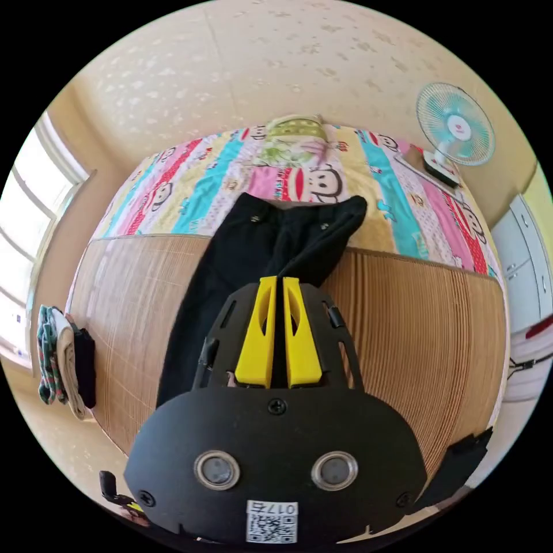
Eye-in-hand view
* **the bamboo mat at [415, 322] to pixel [171, 336] straight line:** 649mm
* **nearer to lens (pixel [371, 245] / pixel [286, 152]):** pixel [371, 245]
* **distance from camera to pixel [389, 315]:** 337mm
* **the black pants at [253, 253] distance from viewpoint:** 416mm
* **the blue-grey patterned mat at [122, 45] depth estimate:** no blue-grey patterned mat in this image
